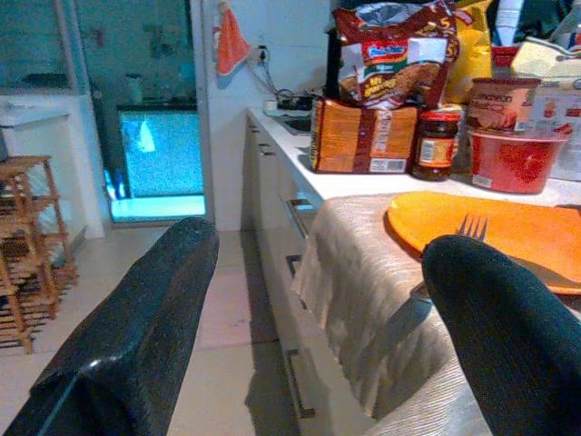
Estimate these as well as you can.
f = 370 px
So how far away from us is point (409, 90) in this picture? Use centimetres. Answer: The depth is 62.3 cm.
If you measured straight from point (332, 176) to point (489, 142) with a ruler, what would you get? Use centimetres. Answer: It's about 25.0 cm.
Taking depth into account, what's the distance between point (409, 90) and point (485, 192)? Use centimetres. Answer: I get 20.9 cm.
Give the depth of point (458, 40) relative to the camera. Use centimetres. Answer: Looks like 60.7 cm.
